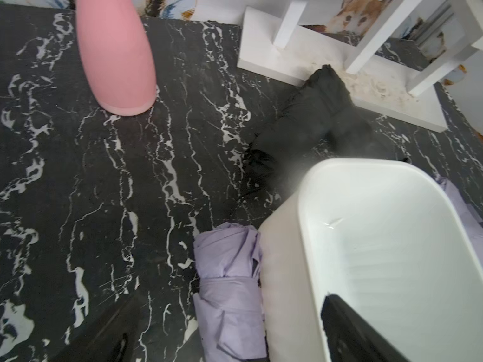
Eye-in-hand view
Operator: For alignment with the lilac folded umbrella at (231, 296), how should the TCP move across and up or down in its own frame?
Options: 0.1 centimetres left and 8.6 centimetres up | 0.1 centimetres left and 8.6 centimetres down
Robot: 0.1 centimetres left and 8.6 centimetres down
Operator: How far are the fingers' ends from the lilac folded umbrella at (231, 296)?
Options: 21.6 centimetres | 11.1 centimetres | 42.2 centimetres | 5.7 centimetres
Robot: 11.1 centimetres
